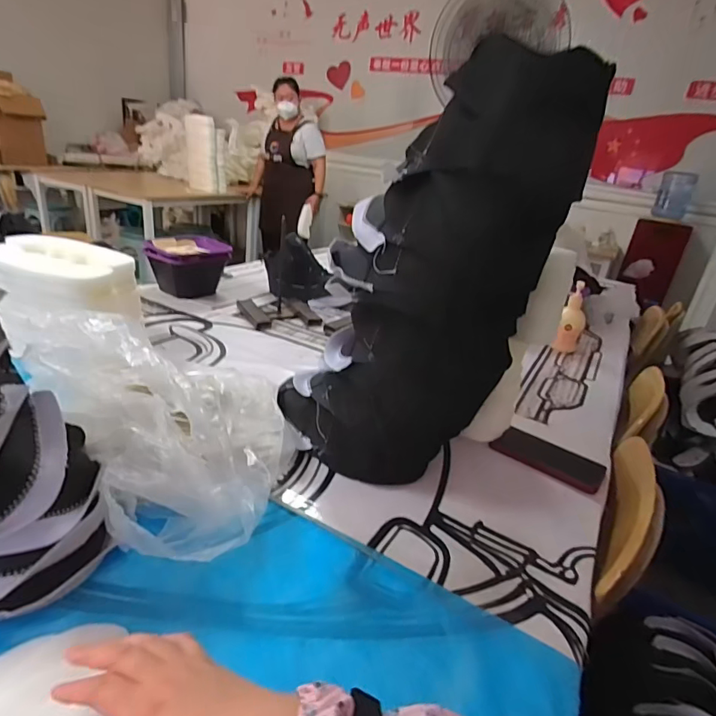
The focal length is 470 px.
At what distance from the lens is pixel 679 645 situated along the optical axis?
2.871ft

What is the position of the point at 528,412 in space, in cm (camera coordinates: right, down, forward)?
(32.0, 10.3, 88.3)

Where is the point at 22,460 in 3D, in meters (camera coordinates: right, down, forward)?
(-0.318, 0.097, 0.444)

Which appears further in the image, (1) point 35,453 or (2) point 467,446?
(2) point 467,446

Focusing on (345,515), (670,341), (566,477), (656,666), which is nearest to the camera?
(345,515)

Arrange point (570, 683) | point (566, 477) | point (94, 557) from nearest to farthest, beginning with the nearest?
point (570, 683) < point (94, 557) < point (566, 477)

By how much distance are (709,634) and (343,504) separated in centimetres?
83.1

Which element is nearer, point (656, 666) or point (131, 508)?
point (131, 508)

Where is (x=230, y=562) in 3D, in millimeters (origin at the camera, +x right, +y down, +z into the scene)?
(-136, 217, 498)

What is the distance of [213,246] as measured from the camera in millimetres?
1284

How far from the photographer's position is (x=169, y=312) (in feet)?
3.713

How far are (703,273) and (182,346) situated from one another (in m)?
2.284

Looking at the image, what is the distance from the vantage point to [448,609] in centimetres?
47.7

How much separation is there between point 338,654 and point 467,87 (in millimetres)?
550

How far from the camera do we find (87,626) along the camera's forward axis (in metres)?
0.413

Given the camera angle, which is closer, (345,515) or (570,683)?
(570,683)

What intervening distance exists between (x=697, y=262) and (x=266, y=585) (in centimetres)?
246.9

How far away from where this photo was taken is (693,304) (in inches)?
87.05

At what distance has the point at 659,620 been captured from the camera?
92.6 centimetres

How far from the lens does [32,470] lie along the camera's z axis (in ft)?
1.445

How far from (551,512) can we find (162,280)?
1.045 metres

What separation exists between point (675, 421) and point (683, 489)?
0.217 m

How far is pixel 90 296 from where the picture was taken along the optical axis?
781mm
